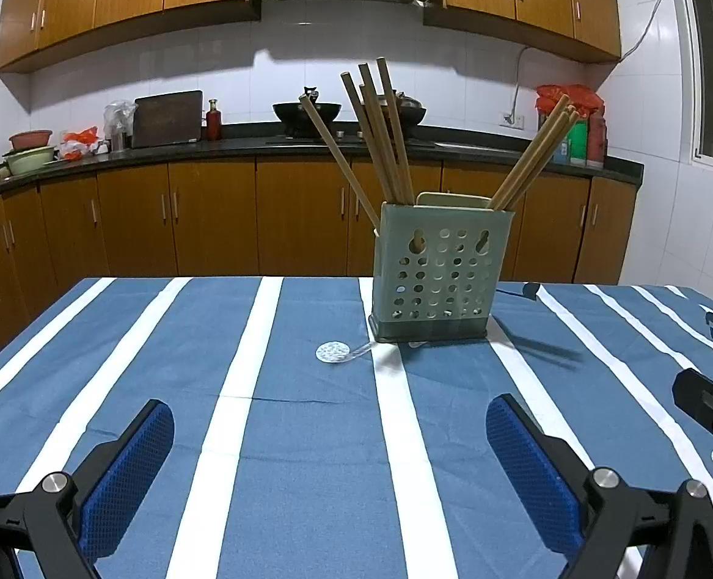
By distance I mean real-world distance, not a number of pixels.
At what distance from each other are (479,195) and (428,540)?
5.083ft

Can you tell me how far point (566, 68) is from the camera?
5.932 ft

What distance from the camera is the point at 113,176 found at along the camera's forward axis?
4.416ft

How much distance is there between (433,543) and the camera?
18.1cm

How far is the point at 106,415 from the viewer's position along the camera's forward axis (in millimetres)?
246

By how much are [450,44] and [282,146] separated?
3.940 ft

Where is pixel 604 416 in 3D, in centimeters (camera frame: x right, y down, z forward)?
(22.9, 11.5, 27.6)

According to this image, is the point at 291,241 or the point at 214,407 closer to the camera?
the point at 214,407

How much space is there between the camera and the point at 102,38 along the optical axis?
4.454 ft

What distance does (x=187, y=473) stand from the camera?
0.214 meters

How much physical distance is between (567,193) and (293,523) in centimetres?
182.8

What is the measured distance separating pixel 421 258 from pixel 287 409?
7.25 inches

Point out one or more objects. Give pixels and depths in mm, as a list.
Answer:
- wok (290, 115): 1531 mm
- blue-and-white striped tablecloth (308, 446): 252 mm
- pale green perforated utensil holder (433, 275): 363 mm

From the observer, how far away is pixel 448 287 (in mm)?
376

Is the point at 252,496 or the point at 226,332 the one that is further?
the point at 226,332

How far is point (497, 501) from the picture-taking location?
207 millimetres

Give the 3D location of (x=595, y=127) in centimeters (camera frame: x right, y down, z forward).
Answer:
(140.9, -93.1, 172.3)

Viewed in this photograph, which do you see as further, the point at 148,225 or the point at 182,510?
the point at 148,225
